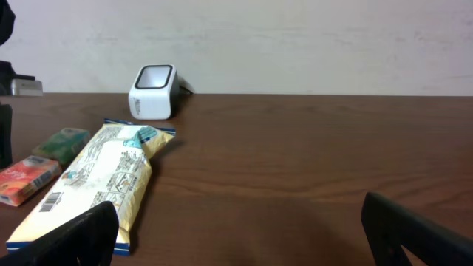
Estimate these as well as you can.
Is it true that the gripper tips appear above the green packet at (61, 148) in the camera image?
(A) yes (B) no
B
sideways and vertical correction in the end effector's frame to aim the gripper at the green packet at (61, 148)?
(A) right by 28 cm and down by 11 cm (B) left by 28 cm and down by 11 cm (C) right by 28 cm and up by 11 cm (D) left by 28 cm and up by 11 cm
B
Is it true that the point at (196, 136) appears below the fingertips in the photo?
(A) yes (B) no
B
